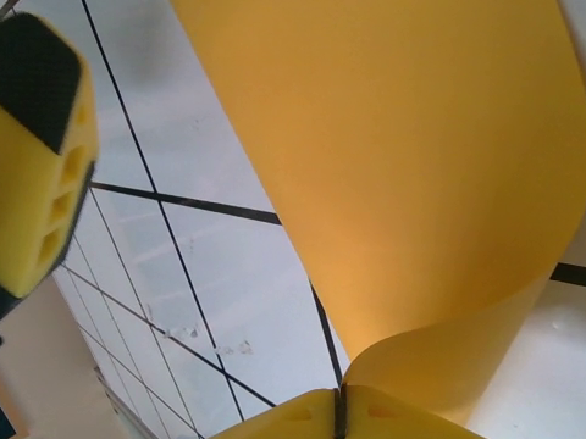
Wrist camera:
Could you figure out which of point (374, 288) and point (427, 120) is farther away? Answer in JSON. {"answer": "point (374, 288)"}
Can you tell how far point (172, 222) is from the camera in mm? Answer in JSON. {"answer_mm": 220}
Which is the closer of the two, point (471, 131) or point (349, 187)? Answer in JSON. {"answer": "point (471, 131)"}
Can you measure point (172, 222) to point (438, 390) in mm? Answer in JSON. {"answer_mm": 147}
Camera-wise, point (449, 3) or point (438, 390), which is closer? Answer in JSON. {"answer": "point (449, 3)"}
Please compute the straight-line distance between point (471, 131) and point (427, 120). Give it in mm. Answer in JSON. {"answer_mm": 10}
